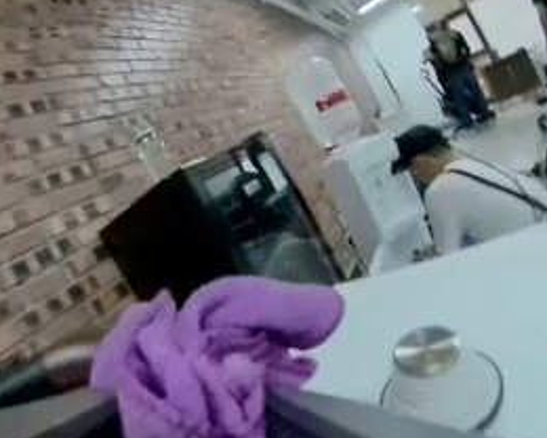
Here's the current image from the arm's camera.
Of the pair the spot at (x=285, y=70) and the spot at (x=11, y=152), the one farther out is the spot at (x=285, y=70).
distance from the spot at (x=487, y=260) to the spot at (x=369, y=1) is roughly 5.46 m
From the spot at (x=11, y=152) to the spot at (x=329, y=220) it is 1.76 m.
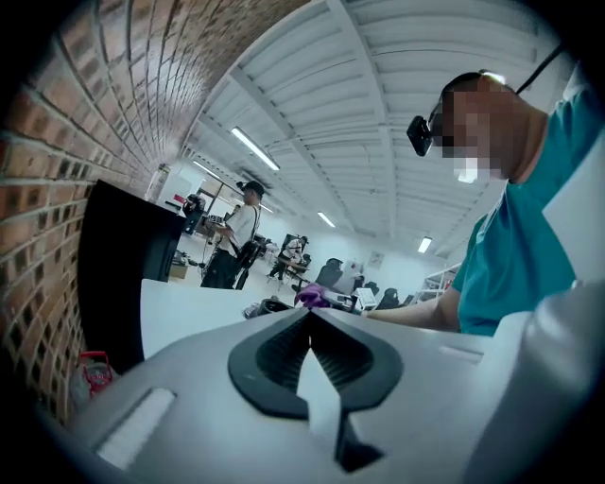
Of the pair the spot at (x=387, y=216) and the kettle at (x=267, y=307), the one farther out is the spot at (x=387, y=216).
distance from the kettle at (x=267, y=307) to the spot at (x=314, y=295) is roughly 0.15 m
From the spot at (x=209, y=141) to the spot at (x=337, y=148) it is 3.55 m.
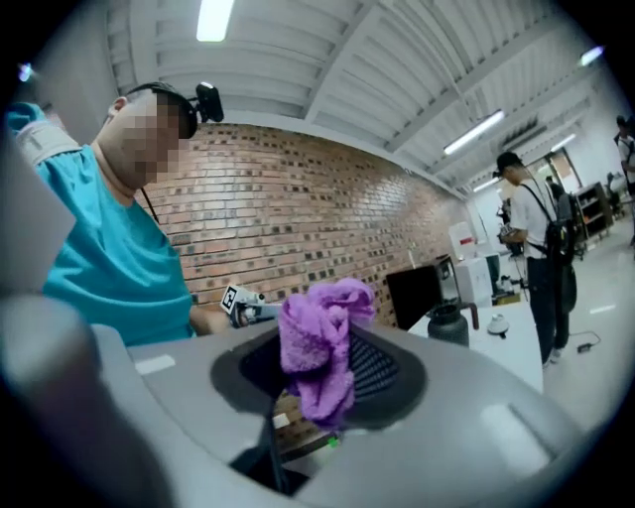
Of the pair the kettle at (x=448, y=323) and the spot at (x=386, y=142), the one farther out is the spot at (x=386, y=142).
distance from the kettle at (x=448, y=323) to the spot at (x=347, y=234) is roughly 0.84 m
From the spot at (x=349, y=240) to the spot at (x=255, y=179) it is 0.78 m.
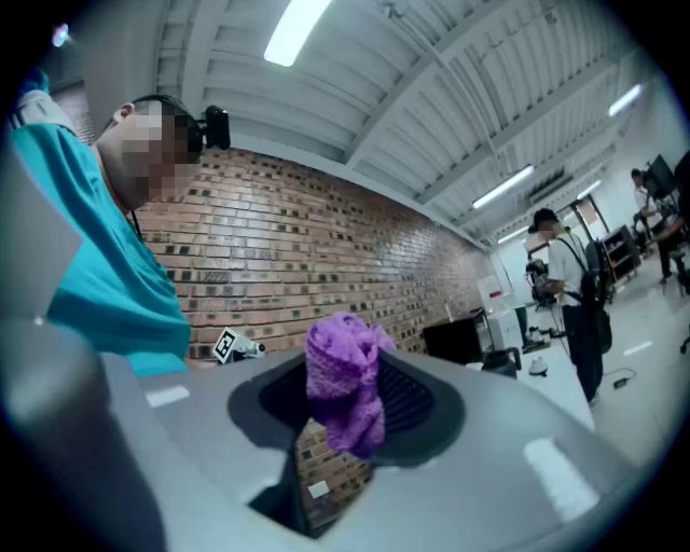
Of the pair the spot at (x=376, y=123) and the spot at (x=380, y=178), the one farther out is the spot at (x=380, y=178).
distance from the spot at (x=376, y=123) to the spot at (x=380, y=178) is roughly 0.89 m
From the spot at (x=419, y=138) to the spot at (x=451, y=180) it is 0.88 m.
